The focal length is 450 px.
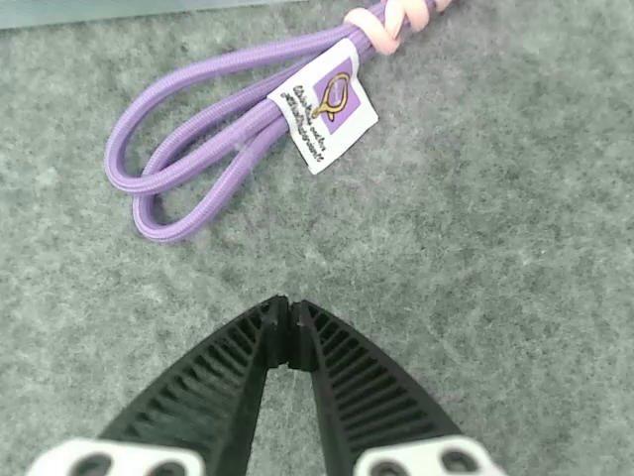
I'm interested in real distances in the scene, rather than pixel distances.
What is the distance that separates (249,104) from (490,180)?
0.263 ft

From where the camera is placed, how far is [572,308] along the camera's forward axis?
14.0 centimetres

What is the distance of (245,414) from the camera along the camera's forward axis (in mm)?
89

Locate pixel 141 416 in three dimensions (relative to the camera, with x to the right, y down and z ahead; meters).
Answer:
(-0.034, 0.032, 0.082)

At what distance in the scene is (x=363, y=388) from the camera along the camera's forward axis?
9.1 centimetres

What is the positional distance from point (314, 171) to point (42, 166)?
0.269ft

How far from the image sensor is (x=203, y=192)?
0.451 feet

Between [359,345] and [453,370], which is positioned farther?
[453,370]

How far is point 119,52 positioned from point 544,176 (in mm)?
140

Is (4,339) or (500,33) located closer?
(4,339)

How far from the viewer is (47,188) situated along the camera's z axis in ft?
0.441

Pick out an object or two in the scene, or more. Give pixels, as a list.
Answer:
- looped purple cord (229, 139)
- pink coiled tie (391, 24)

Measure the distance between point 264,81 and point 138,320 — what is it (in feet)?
0.268

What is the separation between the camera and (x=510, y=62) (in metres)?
0.148

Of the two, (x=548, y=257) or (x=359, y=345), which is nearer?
(x=359, y=345)

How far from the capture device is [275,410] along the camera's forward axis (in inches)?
5.16

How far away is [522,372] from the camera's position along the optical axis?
0.137 m

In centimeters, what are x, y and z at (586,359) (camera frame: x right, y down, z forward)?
(8.0, 3.7, 13.8)
